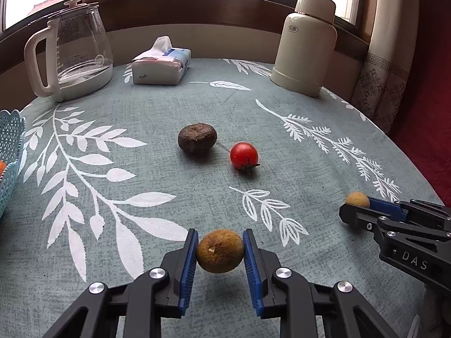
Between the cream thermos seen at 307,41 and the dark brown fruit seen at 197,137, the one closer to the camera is the dark brown fruit.
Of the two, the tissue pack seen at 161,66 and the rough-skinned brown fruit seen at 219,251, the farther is the tissue pack.
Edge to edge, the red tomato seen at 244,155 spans 2.7 centimetres.
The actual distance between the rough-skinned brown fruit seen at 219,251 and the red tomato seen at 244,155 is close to 10.4 centimetres.
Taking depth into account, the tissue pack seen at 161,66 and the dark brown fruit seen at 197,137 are 21.6 centimetres apart.
